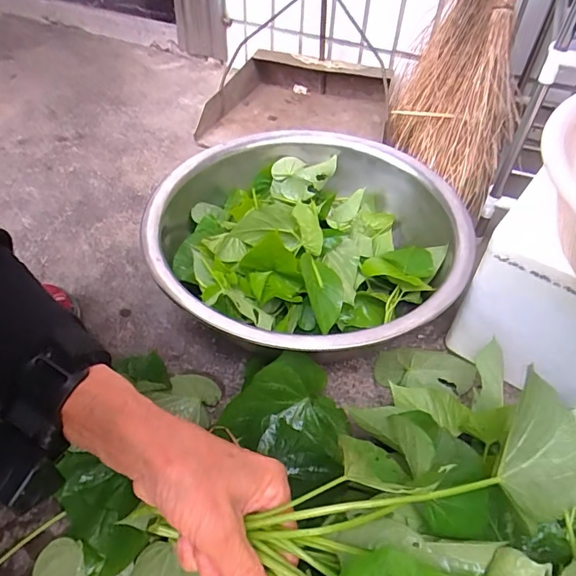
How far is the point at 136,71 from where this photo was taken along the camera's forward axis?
1.049 metres

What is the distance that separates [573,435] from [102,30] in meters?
1.272

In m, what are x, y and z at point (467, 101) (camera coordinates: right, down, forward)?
(0.266, -0.277, 0.688)

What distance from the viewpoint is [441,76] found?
0.746m

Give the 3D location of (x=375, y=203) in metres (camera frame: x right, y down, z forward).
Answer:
(0.131, -0.127, 0.695)

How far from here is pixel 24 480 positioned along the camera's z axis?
0.834ft

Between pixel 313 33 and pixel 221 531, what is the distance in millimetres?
994

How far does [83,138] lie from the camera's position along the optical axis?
0.859 metres

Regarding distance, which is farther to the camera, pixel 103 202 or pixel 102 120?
pixel 102 120

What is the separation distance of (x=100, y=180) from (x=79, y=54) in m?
0.501

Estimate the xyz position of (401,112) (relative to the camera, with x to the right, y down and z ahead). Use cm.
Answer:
(19.0, -29.4, 77.7)

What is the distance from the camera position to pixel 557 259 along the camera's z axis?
1.326 feet

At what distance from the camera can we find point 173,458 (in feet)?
0.817

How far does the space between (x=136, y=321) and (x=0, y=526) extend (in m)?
0.253

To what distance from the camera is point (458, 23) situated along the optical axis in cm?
72.3

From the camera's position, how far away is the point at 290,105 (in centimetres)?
99.2

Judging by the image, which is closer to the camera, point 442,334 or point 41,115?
point 442,334

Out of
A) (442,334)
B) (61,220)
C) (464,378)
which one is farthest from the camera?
(61,220)

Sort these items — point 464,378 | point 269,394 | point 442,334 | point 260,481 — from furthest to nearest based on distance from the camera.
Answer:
point 442,334 > point 464,378 > point 269,394 > point 260,481

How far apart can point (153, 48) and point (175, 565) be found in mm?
1117

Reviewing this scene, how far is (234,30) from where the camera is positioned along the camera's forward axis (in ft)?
3.409

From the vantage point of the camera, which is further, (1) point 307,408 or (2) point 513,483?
(1) point 307,408

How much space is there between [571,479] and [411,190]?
0.445m
